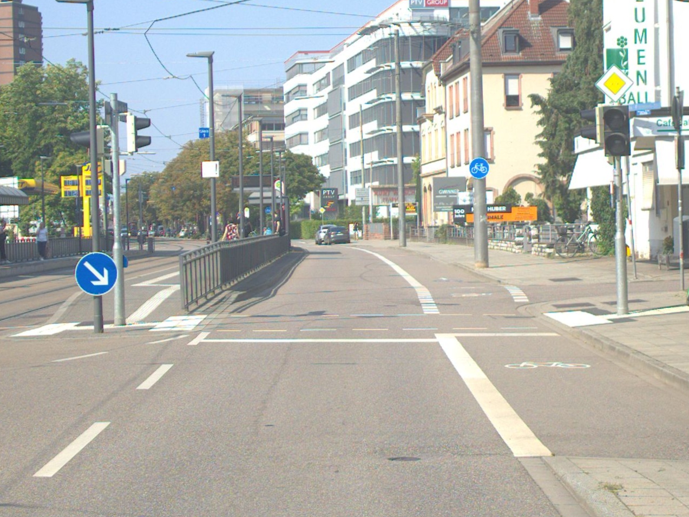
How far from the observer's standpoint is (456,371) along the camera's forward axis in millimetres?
19716

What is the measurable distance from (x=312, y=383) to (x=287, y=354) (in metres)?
3.84

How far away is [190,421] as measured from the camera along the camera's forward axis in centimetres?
1460

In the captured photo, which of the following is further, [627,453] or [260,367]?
[260,367]

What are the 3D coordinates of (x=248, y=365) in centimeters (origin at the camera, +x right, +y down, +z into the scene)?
(-107, 118, 2057)

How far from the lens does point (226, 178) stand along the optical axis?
120ft

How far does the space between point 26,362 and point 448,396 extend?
6.63 metres

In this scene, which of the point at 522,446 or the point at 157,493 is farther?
the point at 522,446

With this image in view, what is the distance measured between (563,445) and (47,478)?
12.6 ft

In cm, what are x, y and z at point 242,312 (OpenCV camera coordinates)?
(-173, 92, 3157)

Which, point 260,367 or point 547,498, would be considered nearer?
point 547,498

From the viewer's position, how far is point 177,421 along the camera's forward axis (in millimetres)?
14606

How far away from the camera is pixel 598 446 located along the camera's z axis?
13.2 metres

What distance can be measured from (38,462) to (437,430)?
133 inches

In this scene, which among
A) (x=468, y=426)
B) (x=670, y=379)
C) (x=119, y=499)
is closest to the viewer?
(x=119, y=499)

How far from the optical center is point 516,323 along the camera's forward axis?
28.6 metres

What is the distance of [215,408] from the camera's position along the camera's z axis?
51.6 ft

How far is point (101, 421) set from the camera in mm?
14572

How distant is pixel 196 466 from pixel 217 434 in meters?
1.92

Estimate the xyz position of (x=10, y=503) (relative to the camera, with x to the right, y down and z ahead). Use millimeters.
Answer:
(-1848, 1345, 10263)

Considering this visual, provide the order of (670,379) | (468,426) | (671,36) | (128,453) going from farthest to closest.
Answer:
(671,36), (670,379), (468,426), (128,453)

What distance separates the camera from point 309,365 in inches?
810

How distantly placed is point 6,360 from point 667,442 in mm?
10851
